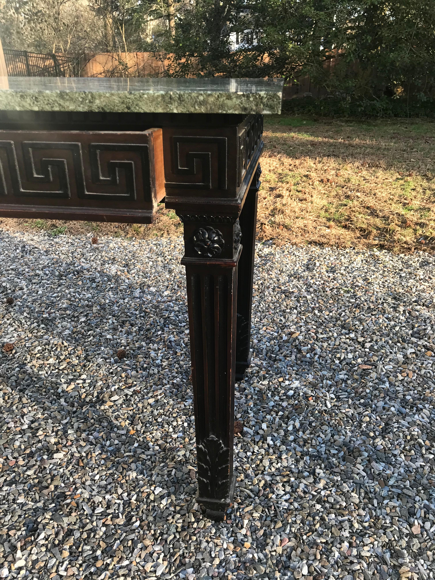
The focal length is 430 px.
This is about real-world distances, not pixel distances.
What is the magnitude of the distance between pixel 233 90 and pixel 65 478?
5.70ft

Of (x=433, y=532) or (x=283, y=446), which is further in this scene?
(x=283, y=446)

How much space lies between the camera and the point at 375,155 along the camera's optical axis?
7.34 meters

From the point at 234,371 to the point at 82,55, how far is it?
1850cm

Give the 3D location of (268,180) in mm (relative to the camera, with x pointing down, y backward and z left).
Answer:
(-1567, -6148, -734)

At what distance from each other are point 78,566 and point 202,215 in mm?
1355

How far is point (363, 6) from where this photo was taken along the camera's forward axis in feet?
31.8

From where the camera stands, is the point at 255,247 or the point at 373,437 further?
the point at 255,247

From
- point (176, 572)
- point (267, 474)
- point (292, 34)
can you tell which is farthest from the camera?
point (292, 34)

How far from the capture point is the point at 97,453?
204 centimetres

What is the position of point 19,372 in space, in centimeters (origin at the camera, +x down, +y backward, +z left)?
(50, -258, 119)

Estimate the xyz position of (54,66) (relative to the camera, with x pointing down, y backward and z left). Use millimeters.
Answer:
(-8658, -16672, 6314)

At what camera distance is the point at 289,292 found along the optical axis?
3.55m

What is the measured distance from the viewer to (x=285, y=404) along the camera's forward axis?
7.74ft

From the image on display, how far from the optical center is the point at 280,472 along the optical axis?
1956mm

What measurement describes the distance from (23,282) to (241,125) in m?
3.07

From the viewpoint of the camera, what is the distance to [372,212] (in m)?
5.10

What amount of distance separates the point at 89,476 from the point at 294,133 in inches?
354

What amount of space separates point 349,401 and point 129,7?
1519cm

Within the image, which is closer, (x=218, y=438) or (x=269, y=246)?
(x=218, y=438)

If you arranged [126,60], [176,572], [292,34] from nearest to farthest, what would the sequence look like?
[176,572], [292,34], [126,60]

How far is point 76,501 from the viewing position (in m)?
1.80

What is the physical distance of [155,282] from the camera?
370cm
